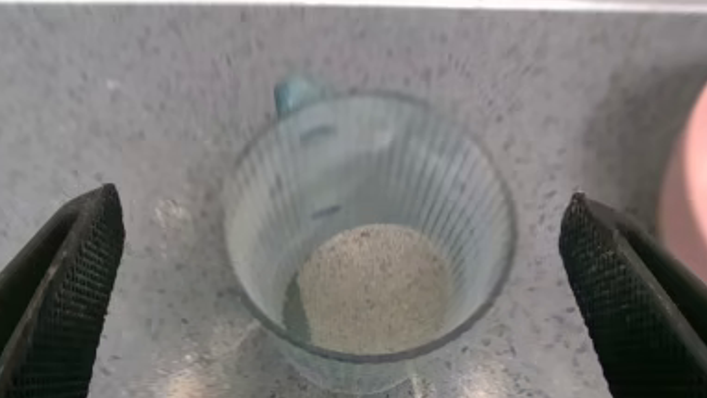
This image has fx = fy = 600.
The camera sees the point at (167, 273) at a depth of 10.8 inches.
The photo places the point at (580, 49) at a depth of 13.2 inches.
Seen from the camera, of the point at (187, 319) and the point at (491, 124) the further one is the point at (491, 124).
The point at (550, 341) sits 10.4 inches from the camera.
The z-distance from the camera to the point at (474, 102) is 12.6 inches.
The point at (41, 210) is at a depth of 11.3 inches.
